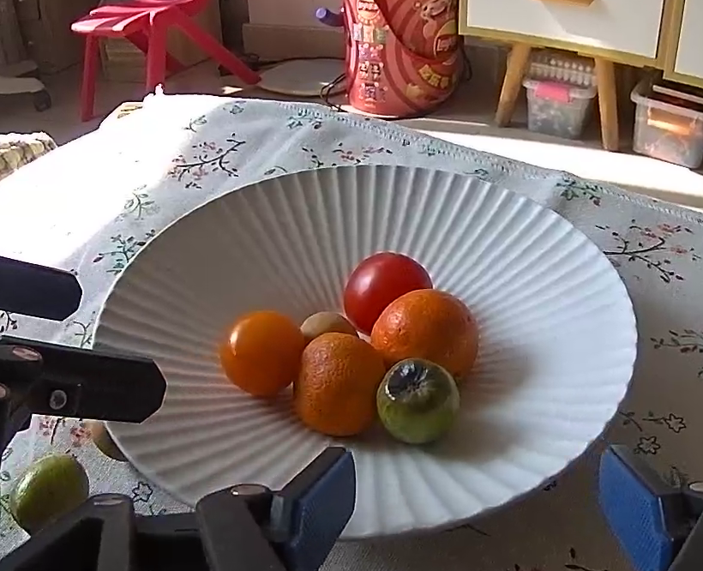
Question: What's the length of the vector from the spot at pixel (x=66, y=81) to the spot at pixel (x=531, y=97), in millimeters?
Answer: 1400

Question: Depth check: is the spot at pixel (x=531, y=97) in front of the white ribbed bowl at (x=551, y=277) from the camera's point of view? Answer yes or no.
Answer: No

Question: In this image, is the small green fruit at (x=47, y=491) over 100 millimeters away from the camera? Answer yes or no.
Answer: Yes

Question: Distance of the spot at pixel (x=2, y=128) from camera < 2300 millimeters? Answer yes or no.
Answer: Yes

Question: What's the depth of the spot at pixel (x=66, y=81) in this frame, in millimeters?
Answer: 1767

